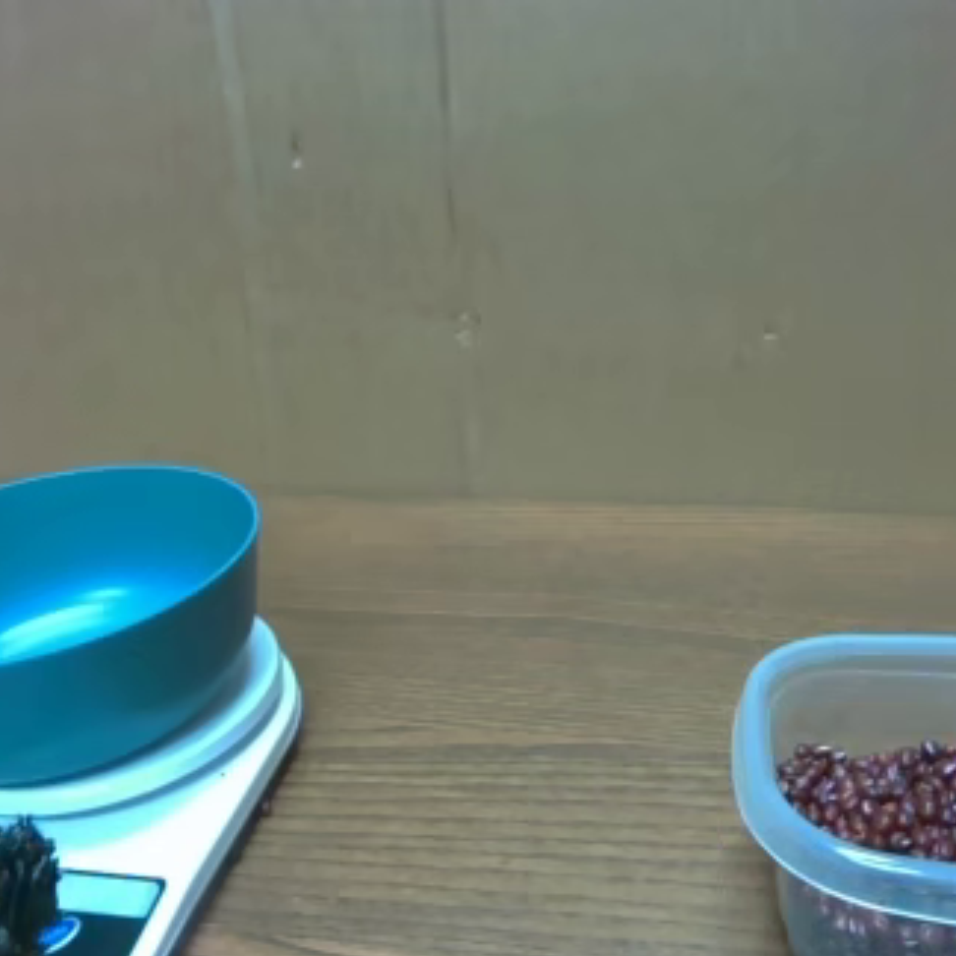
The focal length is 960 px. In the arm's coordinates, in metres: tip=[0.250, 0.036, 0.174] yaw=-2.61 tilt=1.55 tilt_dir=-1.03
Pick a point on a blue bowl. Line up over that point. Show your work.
Blue bowl: pixel (19, 629)
Going straight down, the gripper lands: below the image
Offset right in the image ≈ -0.233 m
Offset up in the image ≈ 0.291 m
Image right, in the arm's axes = (cos(yaw), sin(yaw)) = (cos(-2.61), sin(-2.61)) = (-0.862, -0.507)
Image up, in the arm's axes = (-sin(yaw), cos(yaw)) = (0.507, -0.862)
Move = offset right × image right + offset up × image up = -0.233 × (-0.862, -0.507) + 0.291 × (0.507, -0.862) = (0.348, -0.133) m
Goal = tip + move = (0.250, 0.036) + (0.348, -0.133) = (0.598, -0.097) m
Length of the move = √(0.348² + (-0.133)²) = 0.373 m
Already lined up (within 0.02 m)? 0.373 ≥ 0.02, so no
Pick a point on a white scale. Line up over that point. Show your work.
White scale: pixel (146, 824)
Going straight down, the gripper lands: below the image
Offset right in the image ≈ -0.143 m
Offset up in the image ≈ 0.189 m
Image right, in the arm's axes = (cos(yaw), sin(yaw)) = (cos(-2.61), sin(-2.61)) = (-0.862, -0.507)
Image up, in the arm's axes = (-sin(yaw), cos(yaw)) = (0.507, -0.862)
Move = offset right × image right + offset up × image up = -0.143 × (-0.862, -0.507) + 0.189 × (0.507, -0.862) = (0.219, -0.090) m
Goal = tip + move = (0.250, 0.036) + (0.219, -0.090) = (0.469, -0.054) m
Length of the move = √(0.219² + (-0.090)²) = 0.237 m
Already lined up (within 0.02 m)? 0.237 ≥ 0.02, so no
